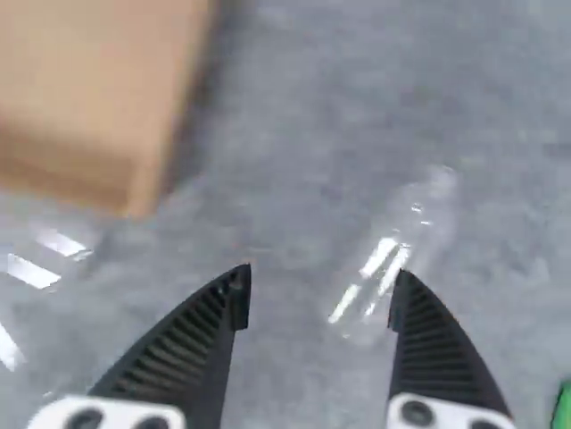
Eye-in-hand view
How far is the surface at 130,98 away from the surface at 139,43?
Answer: About 1.2 inches
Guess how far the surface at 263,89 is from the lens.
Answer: About 9.1 inches
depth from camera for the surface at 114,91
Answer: About 9.0 inches
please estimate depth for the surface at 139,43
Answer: About 9.0 inches
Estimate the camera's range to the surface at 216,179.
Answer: About 9.2 inches
